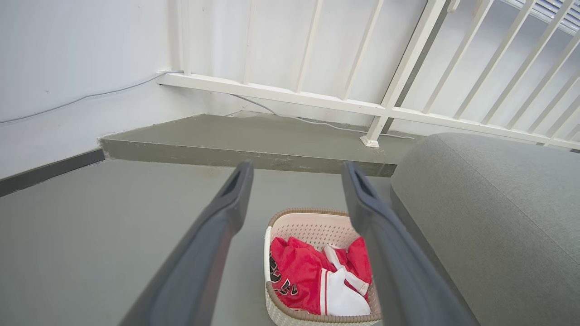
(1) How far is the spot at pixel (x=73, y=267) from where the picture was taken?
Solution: I'd say 44.4 centimetres.
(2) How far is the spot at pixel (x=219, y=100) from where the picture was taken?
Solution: I'd say 94.6 centimetres.
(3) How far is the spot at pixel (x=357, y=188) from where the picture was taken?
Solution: I'd say 8.8 centimetres.
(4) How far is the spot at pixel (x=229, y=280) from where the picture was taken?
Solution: I'd say 49.9 centimetres.
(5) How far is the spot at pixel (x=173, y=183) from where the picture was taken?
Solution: I'd say 68.7 centimetres.
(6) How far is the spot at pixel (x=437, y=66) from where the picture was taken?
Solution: I'd say 101.9 centimetres.
